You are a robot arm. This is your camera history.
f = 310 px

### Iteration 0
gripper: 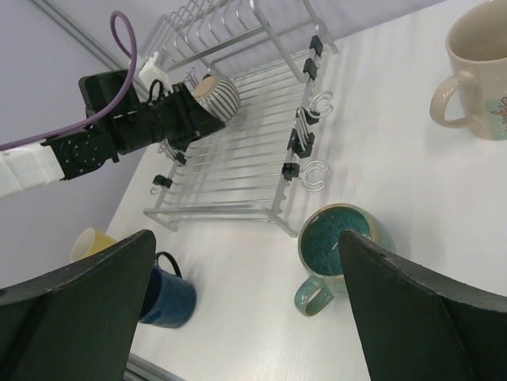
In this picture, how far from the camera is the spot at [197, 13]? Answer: 0.639m

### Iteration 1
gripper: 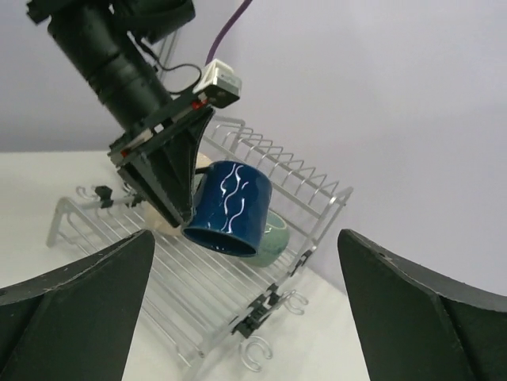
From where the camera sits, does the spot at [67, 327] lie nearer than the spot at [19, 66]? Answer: yes
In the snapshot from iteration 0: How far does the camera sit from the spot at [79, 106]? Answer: 0.863m
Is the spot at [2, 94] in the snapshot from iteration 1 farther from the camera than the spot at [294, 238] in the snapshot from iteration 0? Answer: yes
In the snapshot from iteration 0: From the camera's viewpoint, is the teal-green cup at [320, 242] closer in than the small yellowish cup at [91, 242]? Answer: yes
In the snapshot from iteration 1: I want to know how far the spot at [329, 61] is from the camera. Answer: 0.693m
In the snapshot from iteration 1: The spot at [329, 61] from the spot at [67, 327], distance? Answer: 0.730m
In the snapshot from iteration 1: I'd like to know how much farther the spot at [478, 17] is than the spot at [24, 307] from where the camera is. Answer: 0.497m
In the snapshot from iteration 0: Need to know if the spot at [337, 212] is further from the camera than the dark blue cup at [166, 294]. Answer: no
